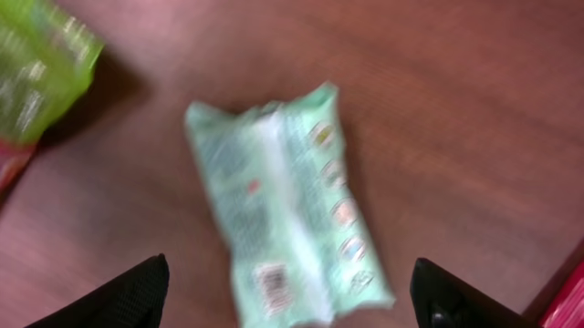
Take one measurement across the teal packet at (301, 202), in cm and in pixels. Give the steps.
True span ≈ 6.8 cm
Endpoints: (218, 225), (349, 189)
Span in pixels = √((349 − 218)² + (225 − 189)²) = 136 px
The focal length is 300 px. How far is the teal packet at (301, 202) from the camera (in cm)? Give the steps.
Distance = focal length × true span ÷ span in pixels = 300 × 6.8 ÷ 136 = 15.0 cm
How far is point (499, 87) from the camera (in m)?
0.164
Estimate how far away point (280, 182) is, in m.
0.145
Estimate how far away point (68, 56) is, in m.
0.154
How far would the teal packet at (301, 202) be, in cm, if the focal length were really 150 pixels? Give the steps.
Distance = focal length × true span ÷ span in pixels = 150 × 6.8 ÷ 136 = 7.5 cm
